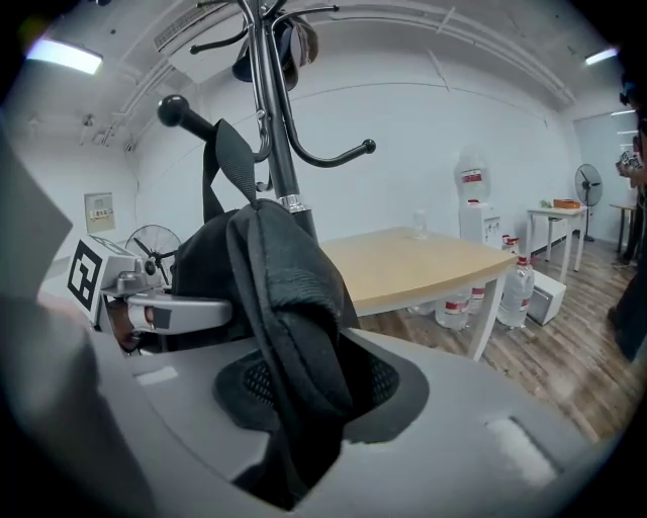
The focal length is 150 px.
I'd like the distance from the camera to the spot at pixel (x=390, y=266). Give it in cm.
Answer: Estimated at 51.6 centimeters.
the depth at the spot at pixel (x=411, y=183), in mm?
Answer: Roughly 1129 millimeters.
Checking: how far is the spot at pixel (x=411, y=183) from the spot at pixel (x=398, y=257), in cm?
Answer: Just about 93.9 centimeters.
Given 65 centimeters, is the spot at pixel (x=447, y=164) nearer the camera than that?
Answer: nope
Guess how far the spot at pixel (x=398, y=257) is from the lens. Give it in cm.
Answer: Looks like 57.8 centimeters.
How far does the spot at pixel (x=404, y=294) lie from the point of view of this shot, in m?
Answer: About 0.364 meters.
